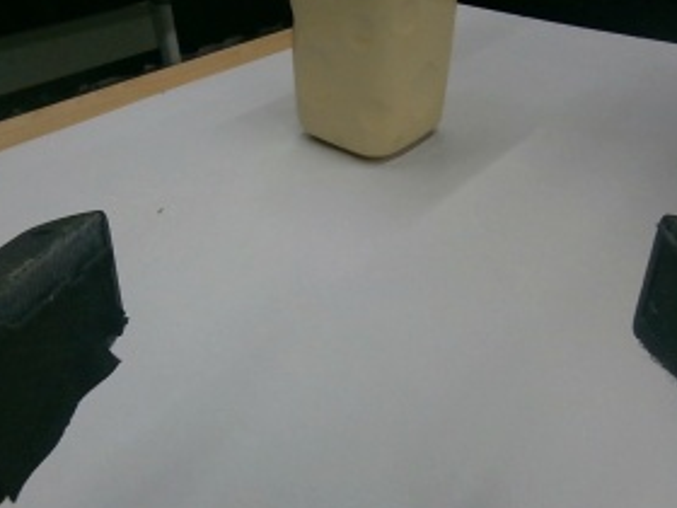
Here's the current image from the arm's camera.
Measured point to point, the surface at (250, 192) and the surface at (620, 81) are 13.6 inches apart.
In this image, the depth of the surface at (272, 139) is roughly 14.6 inches.
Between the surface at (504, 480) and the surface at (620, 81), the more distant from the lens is the surface at (620, 81).
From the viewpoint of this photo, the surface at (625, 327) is 9.0 inches away.
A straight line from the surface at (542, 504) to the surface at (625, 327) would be 3.8 inches long.
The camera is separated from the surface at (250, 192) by 12.4 inches.
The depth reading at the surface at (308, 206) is 11.9 inches.
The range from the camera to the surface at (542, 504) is 6.7 inches.
